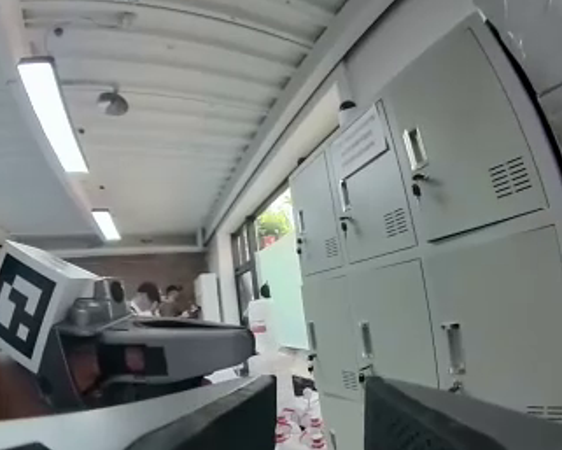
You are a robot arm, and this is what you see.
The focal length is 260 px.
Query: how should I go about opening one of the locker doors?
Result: Unlock it, then pull the handle gently
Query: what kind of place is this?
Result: An indoor room, like a workspace, with people in the background.
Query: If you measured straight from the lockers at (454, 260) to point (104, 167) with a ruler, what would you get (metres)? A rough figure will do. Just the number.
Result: 3.3
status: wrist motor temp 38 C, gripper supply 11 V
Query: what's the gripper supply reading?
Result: 11 V
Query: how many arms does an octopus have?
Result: Eight
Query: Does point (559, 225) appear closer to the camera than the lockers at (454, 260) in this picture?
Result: yes
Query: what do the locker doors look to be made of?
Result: They look like painted sheet metal.
